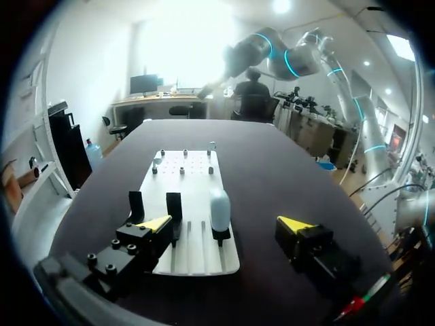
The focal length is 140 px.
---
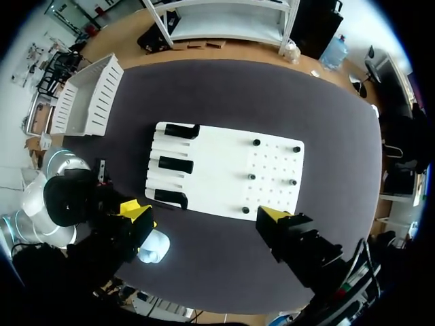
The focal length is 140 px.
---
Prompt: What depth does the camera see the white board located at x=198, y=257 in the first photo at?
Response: ~15 centimeters

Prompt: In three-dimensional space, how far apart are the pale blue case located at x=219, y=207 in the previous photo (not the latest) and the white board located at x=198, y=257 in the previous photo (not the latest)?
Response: ~7 centimeters

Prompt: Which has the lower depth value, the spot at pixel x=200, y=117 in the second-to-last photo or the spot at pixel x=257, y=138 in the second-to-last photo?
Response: the spot at pixel x=257, y=138 in the second-to-last photo

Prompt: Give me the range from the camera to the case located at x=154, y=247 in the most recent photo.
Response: ~11 centimeters

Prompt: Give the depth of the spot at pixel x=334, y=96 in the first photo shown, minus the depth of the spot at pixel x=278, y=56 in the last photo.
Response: 104 centimeters

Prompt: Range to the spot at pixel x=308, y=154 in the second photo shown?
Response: ~24 centimeters

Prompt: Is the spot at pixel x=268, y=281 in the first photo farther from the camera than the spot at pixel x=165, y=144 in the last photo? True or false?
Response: false

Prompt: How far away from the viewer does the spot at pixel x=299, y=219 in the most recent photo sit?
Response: ~7 centimeters

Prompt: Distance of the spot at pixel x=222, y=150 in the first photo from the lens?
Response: ~40 centimeters

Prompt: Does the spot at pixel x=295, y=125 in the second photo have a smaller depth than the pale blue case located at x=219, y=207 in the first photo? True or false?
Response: false

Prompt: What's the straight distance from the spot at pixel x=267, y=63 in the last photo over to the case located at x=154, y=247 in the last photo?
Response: ~39 centimeters

